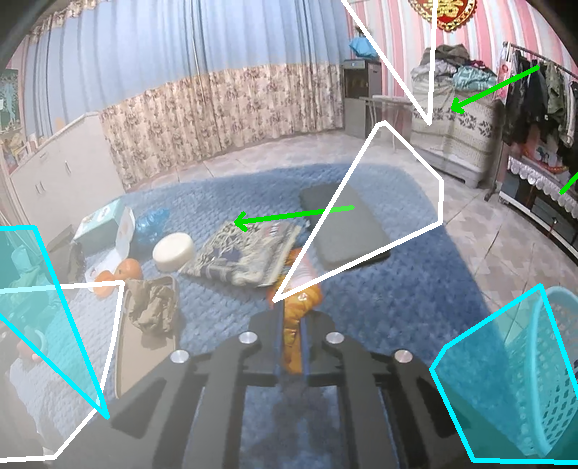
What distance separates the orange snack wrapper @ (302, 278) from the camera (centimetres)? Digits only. 11.9
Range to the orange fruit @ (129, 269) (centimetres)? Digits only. 22.2
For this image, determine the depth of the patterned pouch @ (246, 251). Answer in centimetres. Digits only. 23.9
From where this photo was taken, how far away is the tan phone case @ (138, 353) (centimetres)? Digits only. 15.7
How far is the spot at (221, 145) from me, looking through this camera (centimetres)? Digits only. 223.2
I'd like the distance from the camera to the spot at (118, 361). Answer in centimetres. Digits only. 14.3
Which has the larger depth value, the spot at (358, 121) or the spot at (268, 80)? spot at (358, 121)
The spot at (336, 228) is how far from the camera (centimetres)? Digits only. 25.3
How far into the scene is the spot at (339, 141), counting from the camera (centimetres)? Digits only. 232.2
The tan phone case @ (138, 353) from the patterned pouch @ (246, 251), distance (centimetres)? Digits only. 16.4
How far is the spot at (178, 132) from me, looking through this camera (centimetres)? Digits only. 187.9
